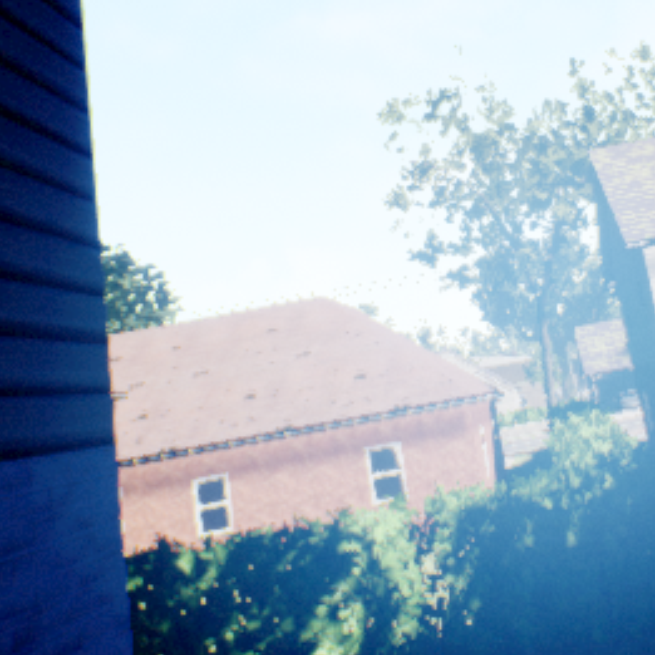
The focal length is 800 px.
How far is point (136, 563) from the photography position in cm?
1148

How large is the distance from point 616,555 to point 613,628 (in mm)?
948

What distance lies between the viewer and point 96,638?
275cm

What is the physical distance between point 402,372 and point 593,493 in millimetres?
14689

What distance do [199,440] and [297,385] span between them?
3116mm

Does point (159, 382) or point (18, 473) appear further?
point (159, 382)

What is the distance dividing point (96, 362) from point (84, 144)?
773mm

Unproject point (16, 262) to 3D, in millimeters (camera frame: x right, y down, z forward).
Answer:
(-866, -210, 2606)

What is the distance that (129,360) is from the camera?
98.8ft

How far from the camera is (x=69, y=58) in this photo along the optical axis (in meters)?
3.03

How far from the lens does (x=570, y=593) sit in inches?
401

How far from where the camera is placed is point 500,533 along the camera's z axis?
10435 millimetres

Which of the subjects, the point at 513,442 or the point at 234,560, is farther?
the point at 513,442

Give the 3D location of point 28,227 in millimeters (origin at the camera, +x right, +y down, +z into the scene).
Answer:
(-864, -323, 2683)

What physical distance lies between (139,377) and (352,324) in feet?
23.3

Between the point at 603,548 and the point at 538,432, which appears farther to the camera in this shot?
the point at 538,432

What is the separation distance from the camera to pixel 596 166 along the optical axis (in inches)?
1038

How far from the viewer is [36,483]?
2.57 meters

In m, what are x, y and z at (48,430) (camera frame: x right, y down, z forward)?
(-0.77, 0.28, 2.65)

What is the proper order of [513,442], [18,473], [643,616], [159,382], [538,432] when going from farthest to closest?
1. [538,432]
2. [513,442]
3. [159,382]
4. [643,616]
5. [18,473]

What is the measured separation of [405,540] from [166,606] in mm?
2995

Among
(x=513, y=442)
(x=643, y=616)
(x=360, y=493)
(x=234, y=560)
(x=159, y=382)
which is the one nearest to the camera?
(x=643, y=616)

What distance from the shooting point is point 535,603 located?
403 inches
